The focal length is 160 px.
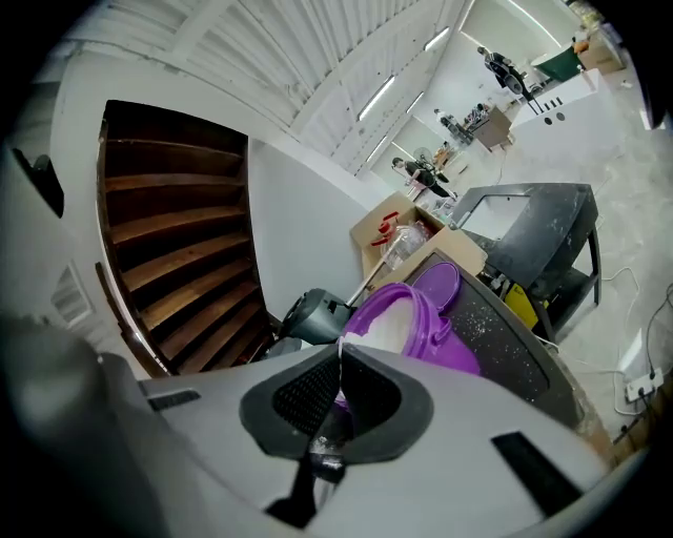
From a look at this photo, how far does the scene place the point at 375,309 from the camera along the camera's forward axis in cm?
25.6

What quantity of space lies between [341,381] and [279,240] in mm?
1613

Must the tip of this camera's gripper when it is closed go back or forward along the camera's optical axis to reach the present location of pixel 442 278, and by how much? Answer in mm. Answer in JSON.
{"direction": "forward", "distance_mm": 242}

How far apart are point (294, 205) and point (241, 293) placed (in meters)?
1.053

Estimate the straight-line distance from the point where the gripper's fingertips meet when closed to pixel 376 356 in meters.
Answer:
0.036

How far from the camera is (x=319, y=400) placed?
0.077m

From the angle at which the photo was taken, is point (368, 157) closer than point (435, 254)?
No

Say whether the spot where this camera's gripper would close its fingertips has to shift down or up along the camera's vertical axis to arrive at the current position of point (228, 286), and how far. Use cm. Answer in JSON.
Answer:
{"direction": "down", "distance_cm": 14.2}

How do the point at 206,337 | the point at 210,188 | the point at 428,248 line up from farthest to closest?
the point at 206,337 → the point at 210,188 → the point at 428,248

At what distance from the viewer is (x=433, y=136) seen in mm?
4067

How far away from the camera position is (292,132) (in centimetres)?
150.7

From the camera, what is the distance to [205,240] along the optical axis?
111.1 centimetres

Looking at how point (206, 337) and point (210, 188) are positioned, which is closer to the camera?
point (210, 188)

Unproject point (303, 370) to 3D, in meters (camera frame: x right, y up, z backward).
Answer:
(-0.018, -0.051, -0.069)

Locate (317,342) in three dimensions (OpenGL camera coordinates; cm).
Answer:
(-18.5, -59.2, -117.1)

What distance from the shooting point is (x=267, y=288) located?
5.783 feet

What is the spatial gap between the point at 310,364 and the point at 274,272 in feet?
5.744

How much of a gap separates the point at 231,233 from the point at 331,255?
102.3 centimetres

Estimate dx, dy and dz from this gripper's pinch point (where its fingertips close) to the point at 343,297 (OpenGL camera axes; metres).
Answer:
(0.036, -0.286, -1.586)

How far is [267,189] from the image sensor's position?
1.388 metres

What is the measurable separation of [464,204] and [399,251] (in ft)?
2.500

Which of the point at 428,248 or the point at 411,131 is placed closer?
the point at 428,248

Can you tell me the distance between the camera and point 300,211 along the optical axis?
1.439 metres

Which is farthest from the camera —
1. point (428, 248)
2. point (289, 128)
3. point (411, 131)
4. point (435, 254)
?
point (411, 131)

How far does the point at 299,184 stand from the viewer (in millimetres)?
1364

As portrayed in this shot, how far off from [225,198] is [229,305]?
39.56 inches

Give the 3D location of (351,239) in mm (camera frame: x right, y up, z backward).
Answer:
(104, 258, -1475)
